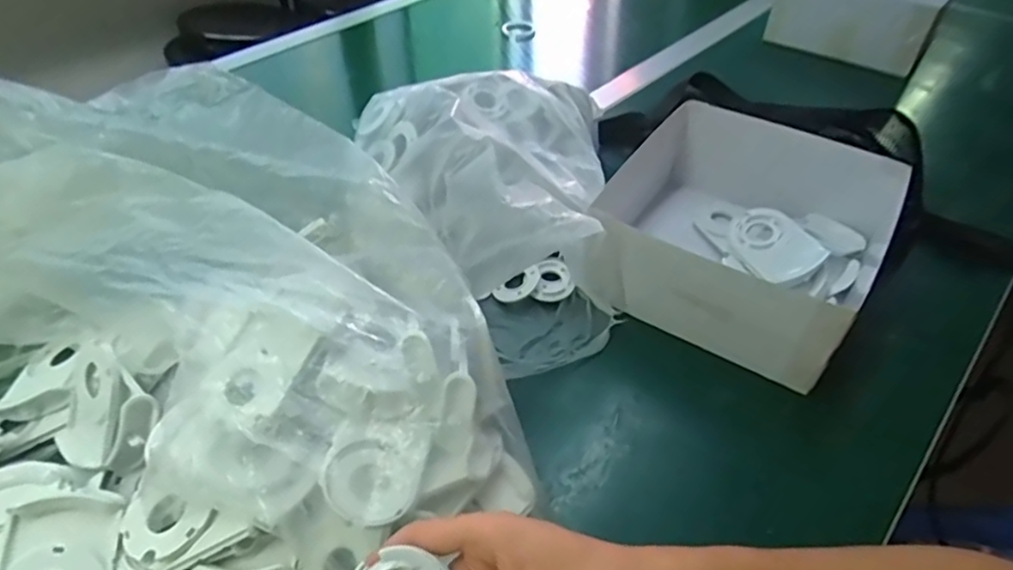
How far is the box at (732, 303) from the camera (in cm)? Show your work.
Edges: (608, 179), (867, 297)
Physical size: about 24.4 cm
Apparent size = sqrt((867 - 608)^2 + (297 - 179)^2) = 285 px
Focal length: about 600 px
Distance from the camera = focal length * physical size / apparent size = 600 * 24.4 / 285 = 51.4 cm
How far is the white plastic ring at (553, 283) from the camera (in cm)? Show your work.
Edges: (552, 257), (552, 302)
Physical size: about 3.9 cm
Apparent size = 302 - 257 = 45 px
Distance from the camera = focal length * physical size / apparent size = 600 * 3.9 / 45 = 52.0 cm
